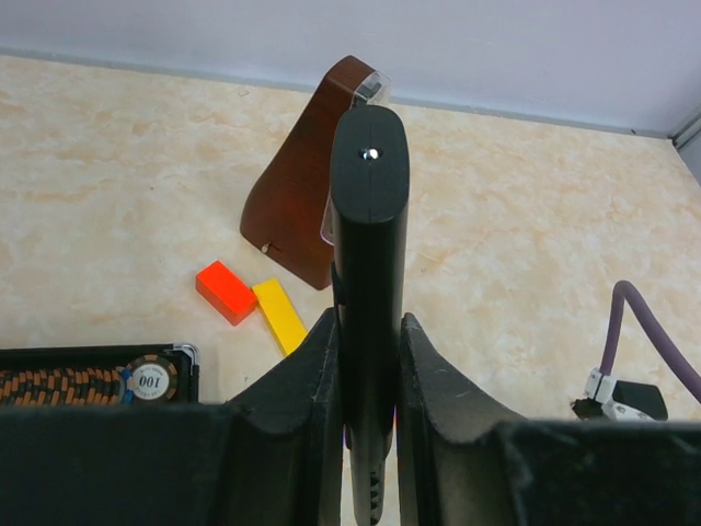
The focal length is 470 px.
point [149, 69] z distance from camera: 0.577 meters
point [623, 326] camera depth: 0.542 meters
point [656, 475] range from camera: 0.032 meters
